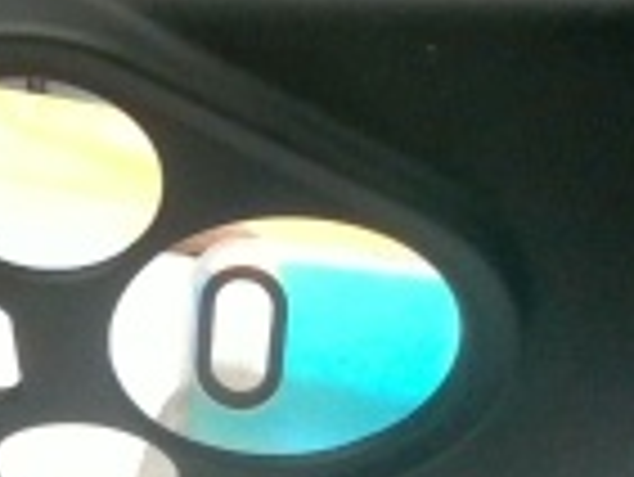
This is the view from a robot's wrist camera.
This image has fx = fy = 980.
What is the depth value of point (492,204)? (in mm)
75

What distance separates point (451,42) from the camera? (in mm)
67

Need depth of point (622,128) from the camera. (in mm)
72

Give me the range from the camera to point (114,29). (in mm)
64

